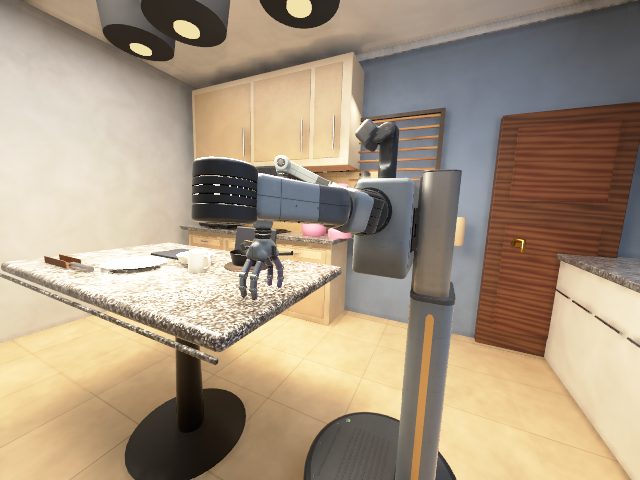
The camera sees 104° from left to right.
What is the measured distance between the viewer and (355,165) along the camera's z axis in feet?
8.94

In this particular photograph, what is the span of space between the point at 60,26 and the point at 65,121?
0.86 m

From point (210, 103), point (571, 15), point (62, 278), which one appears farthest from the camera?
point (210, 103)

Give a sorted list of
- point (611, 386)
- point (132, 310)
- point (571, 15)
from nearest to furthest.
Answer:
1. point (132, 310)
2. point (611, 386)
3. point (571, 15)

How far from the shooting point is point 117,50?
2755 mm

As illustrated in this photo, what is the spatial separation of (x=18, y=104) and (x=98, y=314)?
271.4cm

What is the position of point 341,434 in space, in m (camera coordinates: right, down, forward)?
(0.097, 0.878, 1.127)

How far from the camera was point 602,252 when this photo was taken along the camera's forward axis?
78.81 inches

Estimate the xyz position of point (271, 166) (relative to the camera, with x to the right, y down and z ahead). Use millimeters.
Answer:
(-526, -796, 2705)

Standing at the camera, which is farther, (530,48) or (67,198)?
(67,198)

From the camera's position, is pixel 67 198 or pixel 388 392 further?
pixel 67 198

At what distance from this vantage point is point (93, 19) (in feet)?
7.62

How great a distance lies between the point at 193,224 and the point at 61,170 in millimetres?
1553

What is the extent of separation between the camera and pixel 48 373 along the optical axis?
182.7cm

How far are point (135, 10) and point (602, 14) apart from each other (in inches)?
126.84

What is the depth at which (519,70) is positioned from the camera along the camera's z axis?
2.17m

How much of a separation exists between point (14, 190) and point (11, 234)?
0.39 m

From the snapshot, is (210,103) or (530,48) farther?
(210,103)

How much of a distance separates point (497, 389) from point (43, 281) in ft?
8.85

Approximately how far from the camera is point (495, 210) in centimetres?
227.6

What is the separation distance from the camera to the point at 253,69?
309.3cm

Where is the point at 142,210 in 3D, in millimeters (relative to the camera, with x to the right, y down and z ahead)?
(-2225, -370, 3130)

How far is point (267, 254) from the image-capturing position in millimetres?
829
